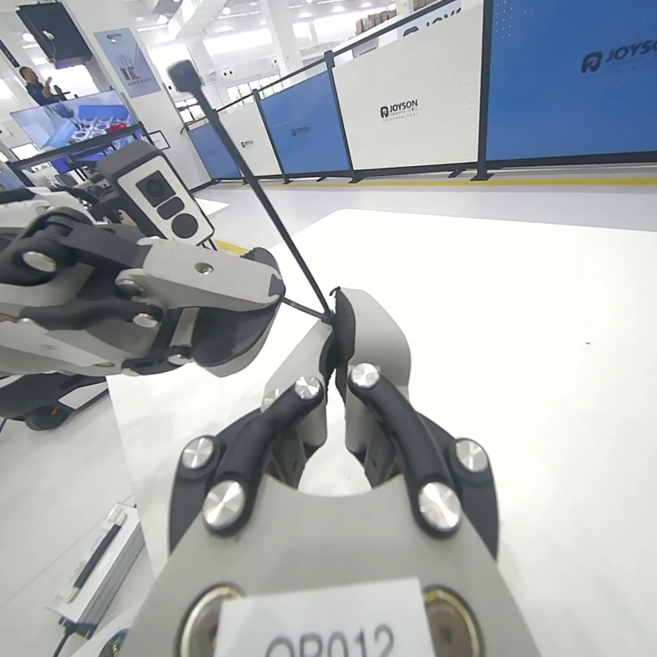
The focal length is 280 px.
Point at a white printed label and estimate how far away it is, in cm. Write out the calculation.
Pixel: (379, 619)
Opposite edges: (219, 617), (425, 617)
Size in the image = 425 - 219 = 206 px
True size ~ 3.3 cm
Depth = focal length * true size / size in the image = 280 * 3.3 / 206 = 4.5 cm
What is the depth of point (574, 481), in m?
0.180
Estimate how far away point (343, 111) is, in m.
2.630
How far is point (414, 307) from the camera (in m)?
0.347
